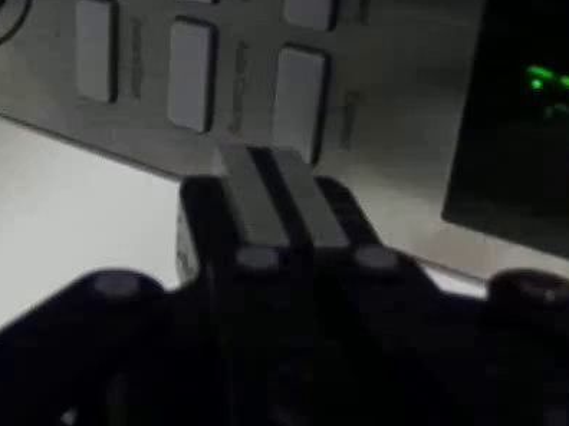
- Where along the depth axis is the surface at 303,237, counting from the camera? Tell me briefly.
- Close to 14.3 centimeters.
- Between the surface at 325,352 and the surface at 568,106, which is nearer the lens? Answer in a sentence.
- The surface at 325,352 sits closer.
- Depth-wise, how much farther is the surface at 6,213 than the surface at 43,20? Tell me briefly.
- Something like 19.4 centimeters.
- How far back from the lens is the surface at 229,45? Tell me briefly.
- Around 18.3 centimeters.
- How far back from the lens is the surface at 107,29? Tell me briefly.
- Looks like 19.4 centimeters.
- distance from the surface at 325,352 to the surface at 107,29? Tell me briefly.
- roughly 10.4 centimeters
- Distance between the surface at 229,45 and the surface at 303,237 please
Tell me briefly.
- Roughly 5.3 centimeters in a straight line.
